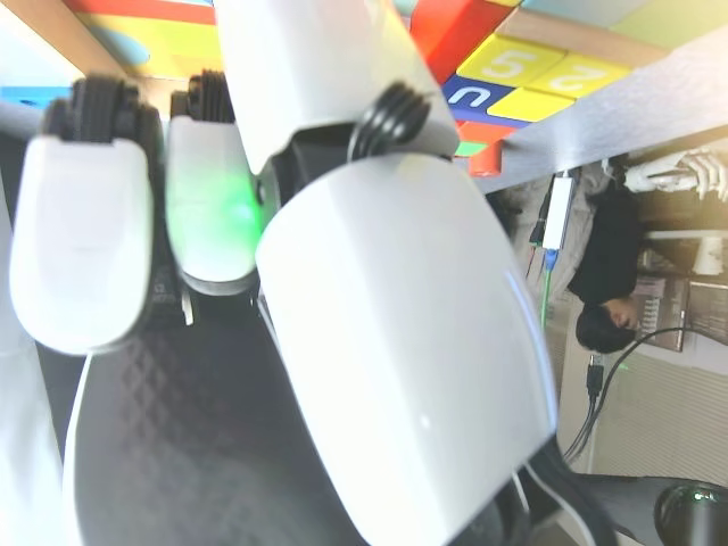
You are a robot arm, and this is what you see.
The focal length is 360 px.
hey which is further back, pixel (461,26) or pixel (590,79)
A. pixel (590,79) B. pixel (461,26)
A
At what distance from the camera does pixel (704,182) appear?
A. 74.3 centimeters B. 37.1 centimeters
A
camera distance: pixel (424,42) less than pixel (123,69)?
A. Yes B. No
A
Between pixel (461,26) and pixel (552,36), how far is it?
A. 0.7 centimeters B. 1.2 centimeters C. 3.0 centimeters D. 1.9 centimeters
C
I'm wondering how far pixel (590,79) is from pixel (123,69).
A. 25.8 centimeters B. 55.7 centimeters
A
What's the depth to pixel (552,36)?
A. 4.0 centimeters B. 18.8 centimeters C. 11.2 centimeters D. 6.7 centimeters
C
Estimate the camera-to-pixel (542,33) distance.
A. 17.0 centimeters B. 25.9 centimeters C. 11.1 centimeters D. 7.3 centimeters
C
